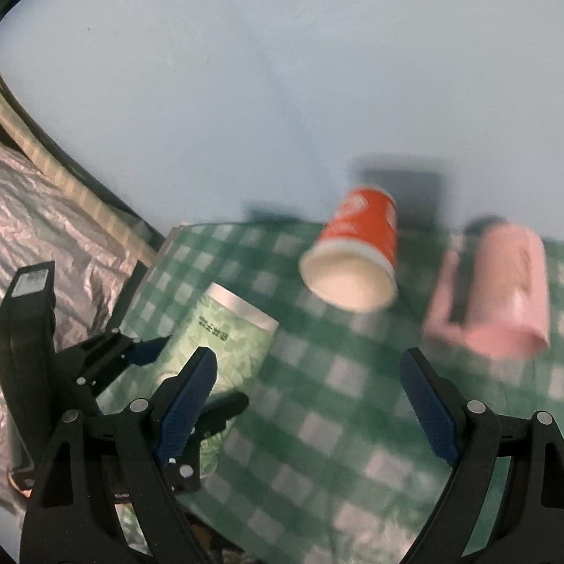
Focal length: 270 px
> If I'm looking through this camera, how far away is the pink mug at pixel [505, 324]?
13.7 centimetres
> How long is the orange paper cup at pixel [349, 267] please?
11.6 centimetres
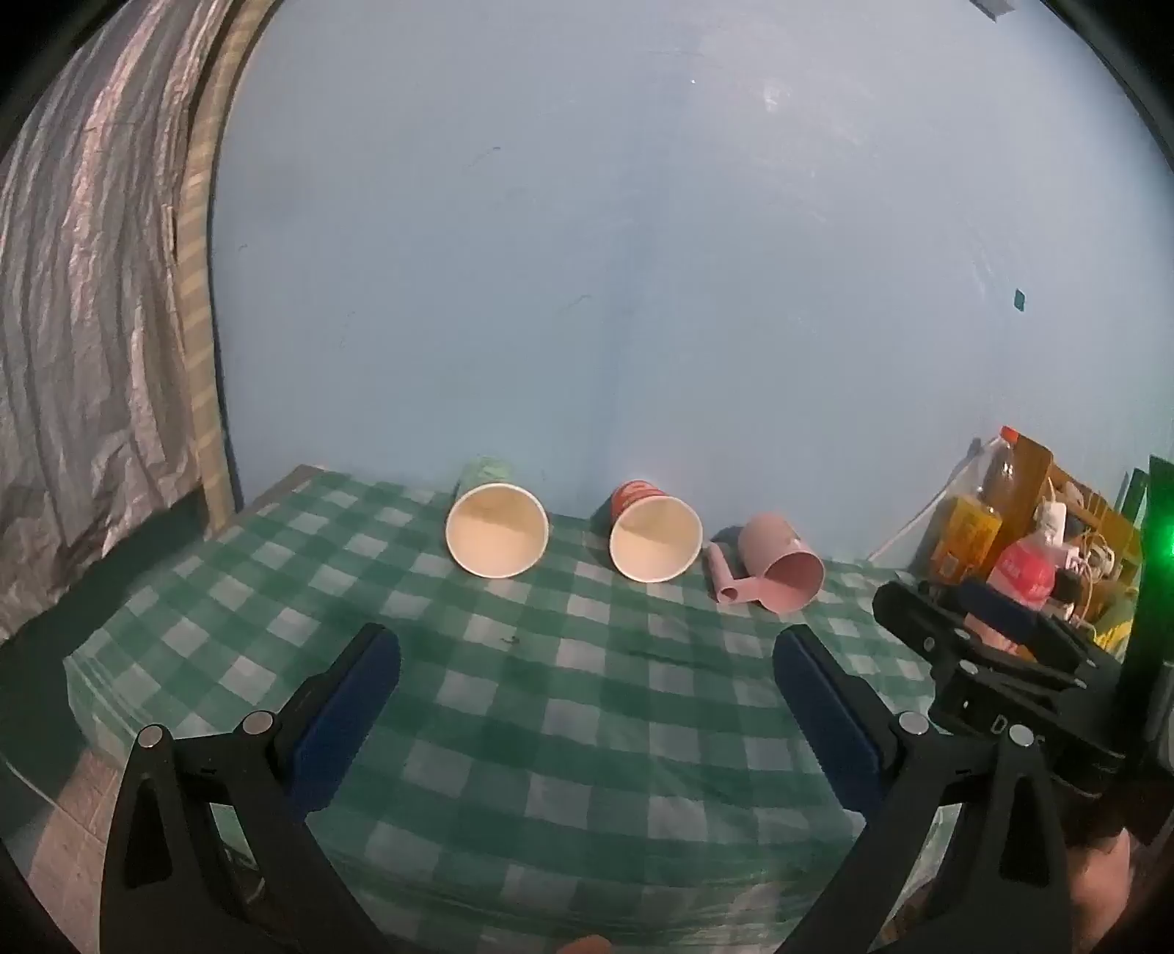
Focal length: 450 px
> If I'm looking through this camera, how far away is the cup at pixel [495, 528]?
40.7 centimetres
